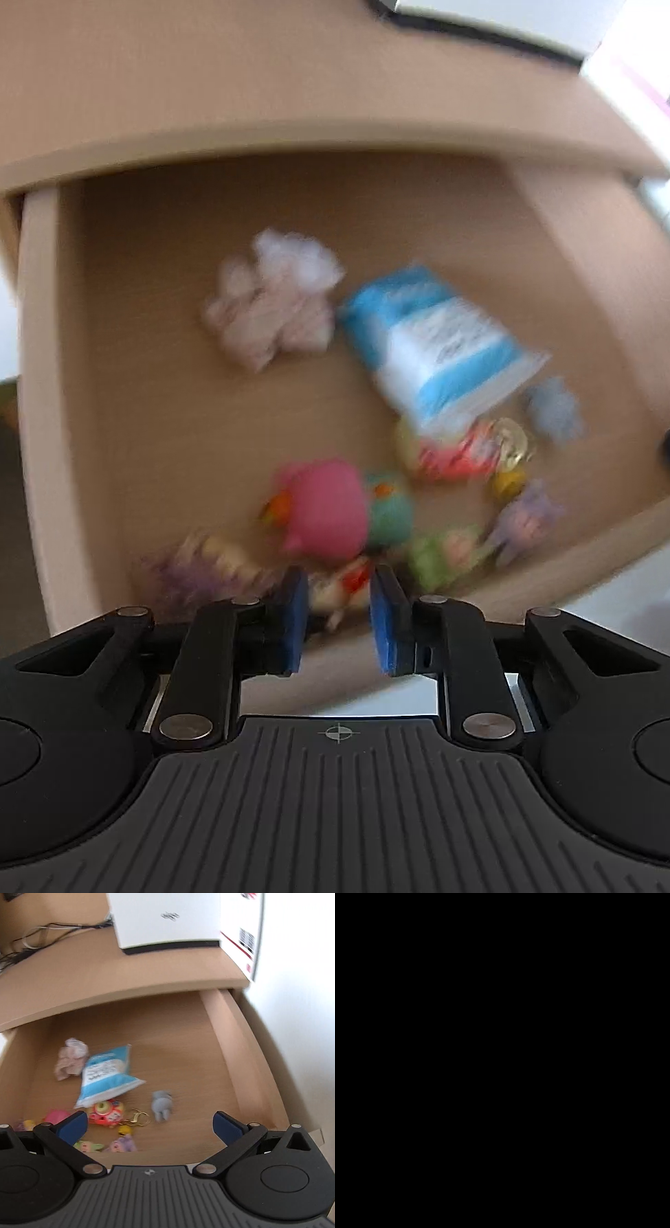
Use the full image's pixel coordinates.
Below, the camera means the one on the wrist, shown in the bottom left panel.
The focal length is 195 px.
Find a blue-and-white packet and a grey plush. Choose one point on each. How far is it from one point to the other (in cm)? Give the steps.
Blue-and-white packet: at (105, 1079), depth ≈ 34.3 cm
Grey plush: at (161, 1103), depth ≈ 33.1 cm
Difference across the image ≈ 10.8 cm
Depth difference = 34.3 − 33.1 = 1.2 cm
Straight-line distance = √(difference across the image² + depth difference²) = √(10.8² + 1.2²) = 10.9 cm
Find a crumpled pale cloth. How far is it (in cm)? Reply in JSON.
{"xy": [71, 1058], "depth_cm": 40.2}
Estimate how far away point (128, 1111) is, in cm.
36.0
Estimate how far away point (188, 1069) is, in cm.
39.2
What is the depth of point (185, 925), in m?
0.353
